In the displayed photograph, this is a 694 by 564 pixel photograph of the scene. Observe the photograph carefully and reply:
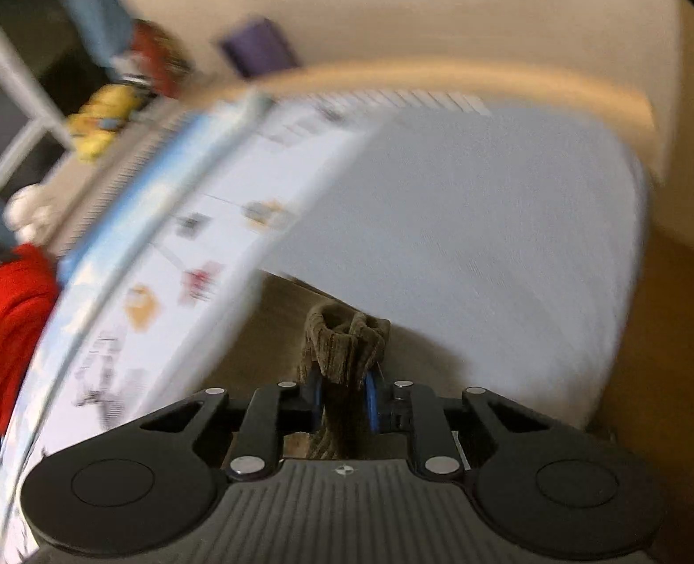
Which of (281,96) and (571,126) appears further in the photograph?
(281,96)

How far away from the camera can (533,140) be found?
0.296 meters

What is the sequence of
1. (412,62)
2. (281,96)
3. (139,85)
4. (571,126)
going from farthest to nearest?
1. (139,85)
2. (281,96)
3. (412,62)
4. (571,126)

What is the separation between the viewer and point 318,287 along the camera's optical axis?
30.9 centimetres

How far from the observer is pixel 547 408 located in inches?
6.71

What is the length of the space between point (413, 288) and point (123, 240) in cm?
68.5

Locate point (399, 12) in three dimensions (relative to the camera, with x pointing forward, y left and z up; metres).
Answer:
(0.657, -0.139, 0.726)

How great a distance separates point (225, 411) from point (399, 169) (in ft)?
1.092

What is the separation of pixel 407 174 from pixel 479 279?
0.525ft

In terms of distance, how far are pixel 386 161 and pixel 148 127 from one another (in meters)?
1.166

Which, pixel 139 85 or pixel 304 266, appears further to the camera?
pixel 139 85

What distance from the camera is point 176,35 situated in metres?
0.897

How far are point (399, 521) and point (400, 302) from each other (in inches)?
8.84

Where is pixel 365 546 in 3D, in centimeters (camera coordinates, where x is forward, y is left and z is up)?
(3.7, -0.3, -3.9)

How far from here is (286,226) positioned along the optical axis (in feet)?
1.265

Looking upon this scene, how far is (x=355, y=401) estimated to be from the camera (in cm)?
12.9

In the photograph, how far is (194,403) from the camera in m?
0.080

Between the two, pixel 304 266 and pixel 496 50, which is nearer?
pixel 304 266

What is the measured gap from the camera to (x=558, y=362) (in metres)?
0.183

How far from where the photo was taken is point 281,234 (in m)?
0.381

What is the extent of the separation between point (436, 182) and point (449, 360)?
0.189 m

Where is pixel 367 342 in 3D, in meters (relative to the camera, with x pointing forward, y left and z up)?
(0.135, -0.009, -0.025)

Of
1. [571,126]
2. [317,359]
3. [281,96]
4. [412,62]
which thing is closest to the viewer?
[317,359]
